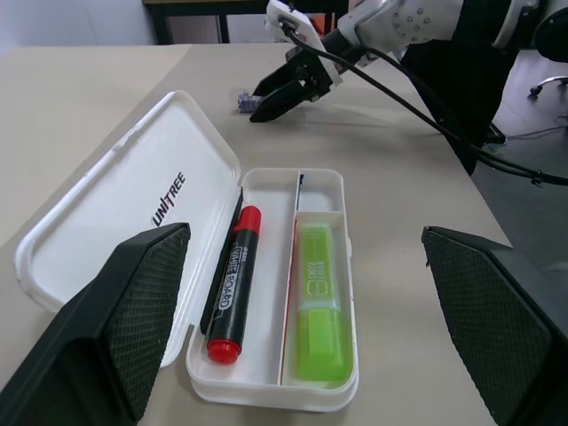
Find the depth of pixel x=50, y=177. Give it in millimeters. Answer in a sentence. In camera coordinates, pixel x=50, y=177 has a depth of 316 millimeters.
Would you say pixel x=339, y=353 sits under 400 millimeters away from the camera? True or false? True
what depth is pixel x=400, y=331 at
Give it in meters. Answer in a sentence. Pixel x=400, y=331 has a depth from the camera of 0.187 meters.
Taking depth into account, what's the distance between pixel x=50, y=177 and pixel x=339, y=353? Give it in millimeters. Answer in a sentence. The actual distance between pixel x=50, y=177 and pixel x=339, y=353 is close to 297 millimeters.
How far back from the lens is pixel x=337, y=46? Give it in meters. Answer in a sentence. In this image, the depth of pixel x=337, y=46 is roughly 0.367 meters.
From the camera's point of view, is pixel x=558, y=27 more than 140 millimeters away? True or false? True
